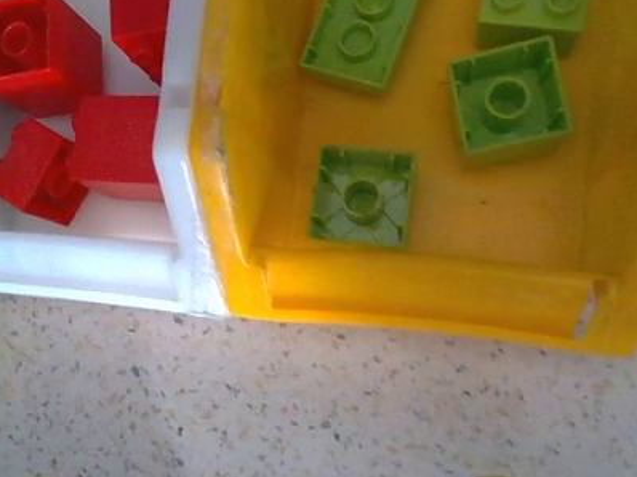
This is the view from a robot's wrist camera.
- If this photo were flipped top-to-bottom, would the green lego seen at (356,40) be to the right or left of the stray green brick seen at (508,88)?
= left
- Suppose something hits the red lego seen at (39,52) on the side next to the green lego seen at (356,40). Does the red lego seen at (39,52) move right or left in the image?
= left
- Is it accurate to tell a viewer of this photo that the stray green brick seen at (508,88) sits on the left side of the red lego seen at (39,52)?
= no
